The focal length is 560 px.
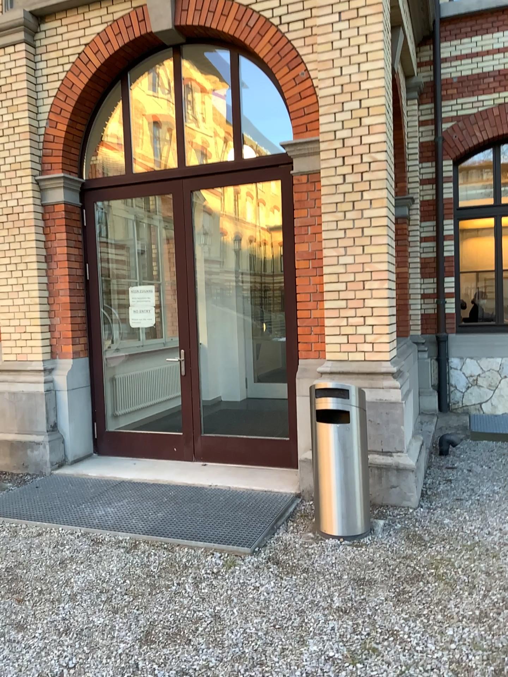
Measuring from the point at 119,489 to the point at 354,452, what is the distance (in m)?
2.17

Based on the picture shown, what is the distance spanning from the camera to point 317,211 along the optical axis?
460 centimetres

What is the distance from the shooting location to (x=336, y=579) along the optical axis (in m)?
3.19

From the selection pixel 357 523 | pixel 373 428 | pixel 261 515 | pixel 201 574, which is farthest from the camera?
pixel 373 428

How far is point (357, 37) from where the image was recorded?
4.37 metres

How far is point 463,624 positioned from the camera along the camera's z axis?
272 cm

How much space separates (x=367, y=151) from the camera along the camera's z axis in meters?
4.42

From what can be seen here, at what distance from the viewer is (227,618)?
2822 millimetres

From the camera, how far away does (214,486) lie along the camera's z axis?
479 centimetres

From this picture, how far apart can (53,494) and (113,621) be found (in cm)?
207

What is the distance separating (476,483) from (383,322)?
158cm

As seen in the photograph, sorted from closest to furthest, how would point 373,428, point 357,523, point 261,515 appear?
point 357,523, point 261,515, point 373,428

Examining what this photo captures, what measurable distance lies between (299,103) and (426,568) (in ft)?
11.9

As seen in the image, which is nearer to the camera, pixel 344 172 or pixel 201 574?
pixel 201 574

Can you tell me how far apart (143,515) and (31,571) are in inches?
36.1

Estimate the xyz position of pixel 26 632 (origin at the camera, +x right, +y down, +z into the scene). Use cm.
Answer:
(-111, 148, 275)

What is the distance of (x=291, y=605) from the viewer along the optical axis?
293cm

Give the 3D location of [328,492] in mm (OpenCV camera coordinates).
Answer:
(497, 1064, 3711)

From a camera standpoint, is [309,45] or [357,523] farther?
[309,45]

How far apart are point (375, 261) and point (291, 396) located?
1.36 m

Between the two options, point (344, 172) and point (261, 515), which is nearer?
point (261, 515)

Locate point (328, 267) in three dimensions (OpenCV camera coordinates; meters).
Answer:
(0.61, -0.52, 4.54)

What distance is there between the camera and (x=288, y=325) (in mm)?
4855
